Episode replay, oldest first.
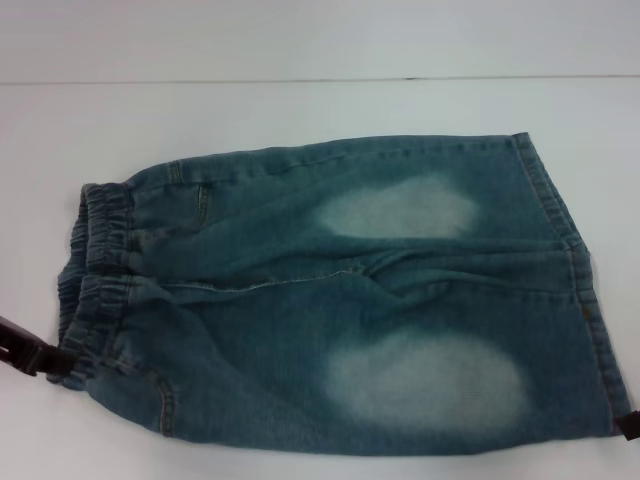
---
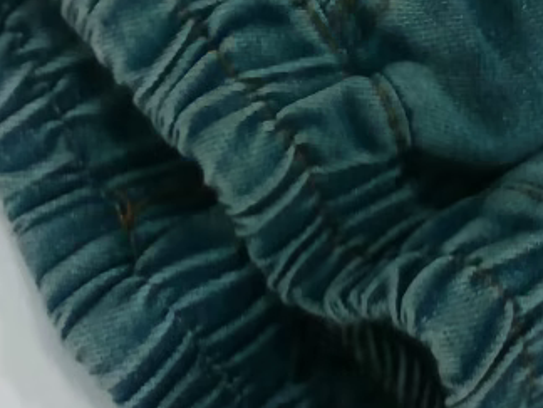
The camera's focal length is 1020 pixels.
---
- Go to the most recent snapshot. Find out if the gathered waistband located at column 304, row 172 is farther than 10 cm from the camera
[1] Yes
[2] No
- 1
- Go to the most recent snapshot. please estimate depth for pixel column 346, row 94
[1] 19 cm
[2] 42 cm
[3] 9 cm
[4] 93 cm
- 1
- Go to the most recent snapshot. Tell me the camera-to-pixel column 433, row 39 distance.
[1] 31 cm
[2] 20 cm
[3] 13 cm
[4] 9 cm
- 2
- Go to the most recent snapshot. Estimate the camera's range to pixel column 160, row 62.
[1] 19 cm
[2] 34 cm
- 1
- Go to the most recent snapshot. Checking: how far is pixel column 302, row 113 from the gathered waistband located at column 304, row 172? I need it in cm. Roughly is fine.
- 1 cm
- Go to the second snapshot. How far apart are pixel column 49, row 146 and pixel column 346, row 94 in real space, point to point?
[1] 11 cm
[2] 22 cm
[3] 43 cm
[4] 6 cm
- 4
